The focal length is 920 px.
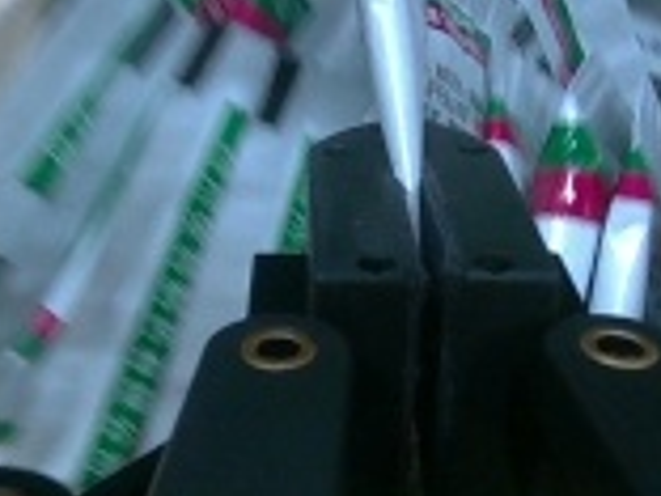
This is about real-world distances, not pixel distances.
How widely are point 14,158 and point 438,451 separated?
0.07 meters

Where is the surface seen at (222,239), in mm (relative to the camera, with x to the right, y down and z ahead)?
(-15, -1, 129)

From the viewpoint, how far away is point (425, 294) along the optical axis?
0.09 meters

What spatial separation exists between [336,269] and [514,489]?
0.03m

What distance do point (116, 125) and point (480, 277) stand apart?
0.208 ft

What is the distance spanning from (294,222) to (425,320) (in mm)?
48

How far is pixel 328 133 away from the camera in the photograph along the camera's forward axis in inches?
5.10

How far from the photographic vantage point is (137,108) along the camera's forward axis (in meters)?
0.12

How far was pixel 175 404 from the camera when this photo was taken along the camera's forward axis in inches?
5.18

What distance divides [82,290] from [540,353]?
0.236 ft

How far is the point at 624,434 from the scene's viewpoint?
0.211 feet

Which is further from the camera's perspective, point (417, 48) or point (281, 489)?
point (417, 48)

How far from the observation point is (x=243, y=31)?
4.89 inches

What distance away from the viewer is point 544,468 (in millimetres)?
78

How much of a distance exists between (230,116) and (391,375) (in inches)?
2.24

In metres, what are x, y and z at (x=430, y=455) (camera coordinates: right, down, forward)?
(0.009, 0.018, 0.085)

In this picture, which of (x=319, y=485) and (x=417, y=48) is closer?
(x=319, y=485)

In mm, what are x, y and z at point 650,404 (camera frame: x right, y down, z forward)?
(23, 11, 68)

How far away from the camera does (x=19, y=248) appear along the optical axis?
124mm

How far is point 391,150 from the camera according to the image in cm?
10.2
